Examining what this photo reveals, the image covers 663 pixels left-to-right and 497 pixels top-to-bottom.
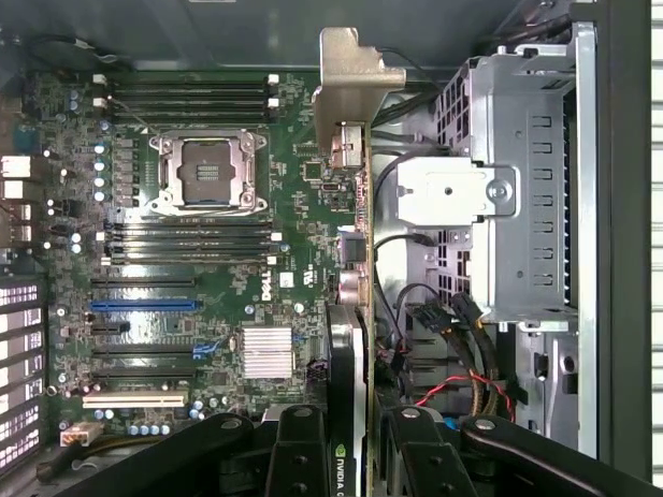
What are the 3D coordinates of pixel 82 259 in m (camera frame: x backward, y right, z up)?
(-0.369, -0.220, -0.009)

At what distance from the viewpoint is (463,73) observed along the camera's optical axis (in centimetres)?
31.6

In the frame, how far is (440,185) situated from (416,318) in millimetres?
96

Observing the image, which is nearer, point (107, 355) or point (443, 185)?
point (443, 185)

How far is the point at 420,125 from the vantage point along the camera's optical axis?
39.9cm

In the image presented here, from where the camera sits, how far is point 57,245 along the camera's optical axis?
0.367m

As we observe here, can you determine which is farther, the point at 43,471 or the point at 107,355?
the point at 107,355

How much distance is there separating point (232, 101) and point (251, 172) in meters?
0.065

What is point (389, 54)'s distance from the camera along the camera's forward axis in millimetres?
351

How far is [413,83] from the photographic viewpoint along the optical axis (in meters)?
0.393

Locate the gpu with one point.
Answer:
(352,315)

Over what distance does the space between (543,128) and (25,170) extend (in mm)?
402

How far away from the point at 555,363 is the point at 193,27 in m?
0.344

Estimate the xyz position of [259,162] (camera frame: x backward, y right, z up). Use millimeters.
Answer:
(-375, -64, 76)

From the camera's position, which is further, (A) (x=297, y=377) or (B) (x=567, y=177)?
(A) (x=297, y=377)

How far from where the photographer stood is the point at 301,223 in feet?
1.235

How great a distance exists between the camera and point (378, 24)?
0.305 meters

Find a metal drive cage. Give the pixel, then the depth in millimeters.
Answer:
[524,185], 301 millimeters

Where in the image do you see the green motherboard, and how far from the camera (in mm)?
(203, 261), 370 mm

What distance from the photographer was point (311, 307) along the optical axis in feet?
1.233
